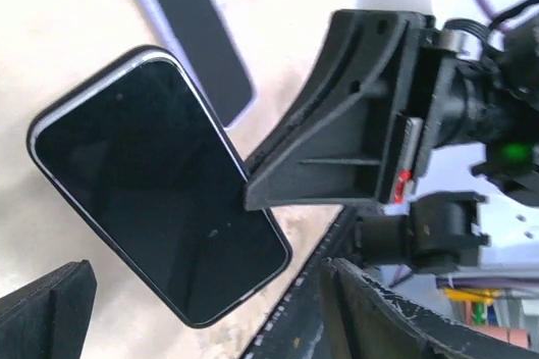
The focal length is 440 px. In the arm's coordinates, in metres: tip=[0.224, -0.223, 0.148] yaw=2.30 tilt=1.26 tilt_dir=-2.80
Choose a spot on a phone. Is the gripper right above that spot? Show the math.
Phone: at (136, 155)
Going straight down, the gripper lands at: (18, 281)
Offset right in the image ≈ 0.001 m
Offset up in the image ≈ 0.050 m
Image right, in the arm's axes = (cos(yaw), sin(yaw)) = (cos(2.30), sin(2.30)) = (-0.666, 0.746)
Image up, in the arm's axes = (-sin(yaw), cos(yaw)) = (-0.746, -0.666)
Move = offset right * image right + offset up * image up = 0.001 * (-0.666, 0.746) + 0.050 * (-0.746, -0.666) = (-0.038, -0.033) m
Goal = tip + move = (0.224, -0.223) + (-0.038, -0.033) = (0.186, -0.256) m
Distance to move = sqrt((-0.038)^2 + (-0.033)^2) = 0.050 m
Lined up (within 0.02 m)? 0.050 >= 0.02, so no
